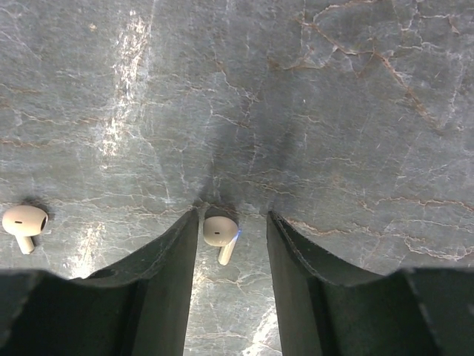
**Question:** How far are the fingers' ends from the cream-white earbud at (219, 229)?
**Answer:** 8 mm

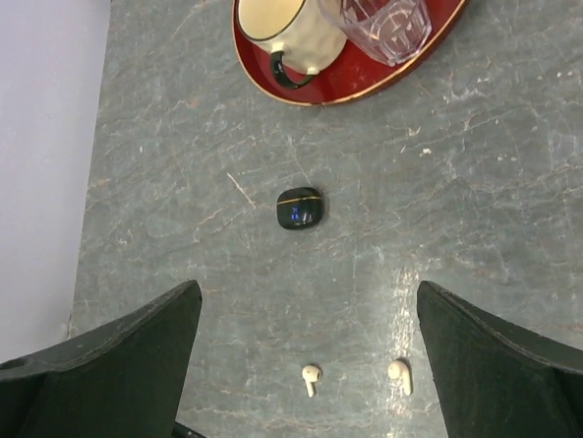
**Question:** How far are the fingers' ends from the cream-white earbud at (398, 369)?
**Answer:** 232 mm

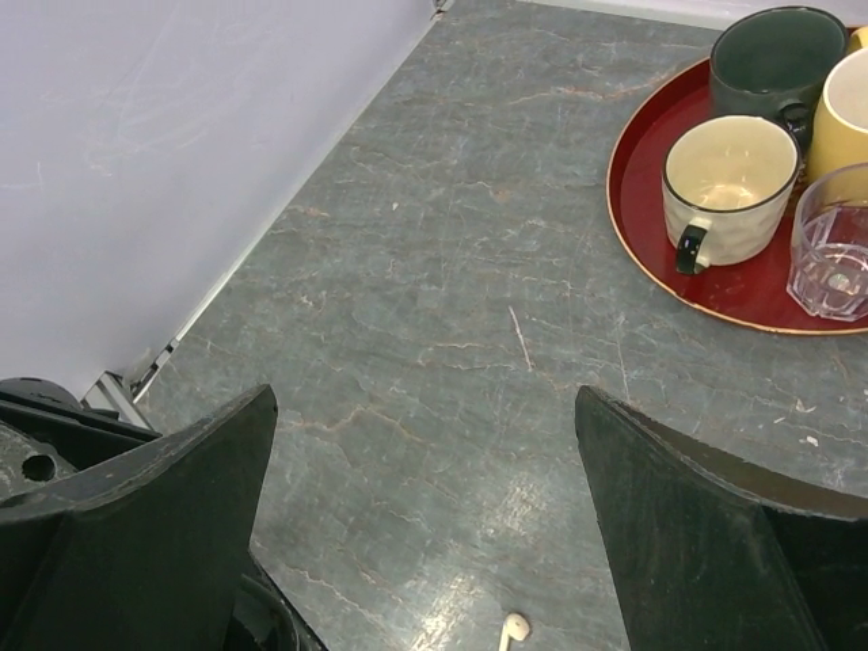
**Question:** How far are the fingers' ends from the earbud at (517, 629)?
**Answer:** 312 mm

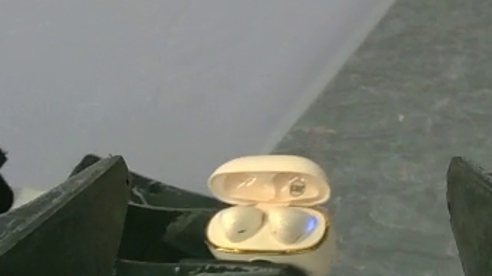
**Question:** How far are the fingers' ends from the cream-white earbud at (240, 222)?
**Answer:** 89 mm

